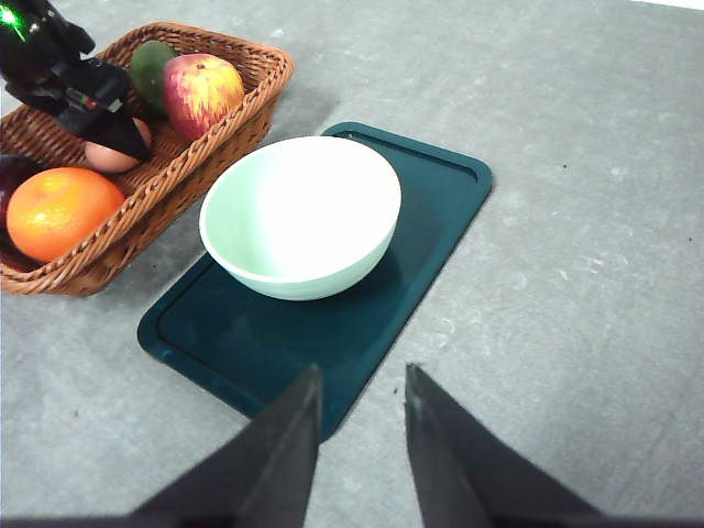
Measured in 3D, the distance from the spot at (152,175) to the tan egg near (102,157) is 42 mm.
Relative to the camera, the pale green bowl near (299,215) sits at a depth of 371 mm.
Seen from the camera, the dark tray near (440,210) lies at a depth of 392 mm.
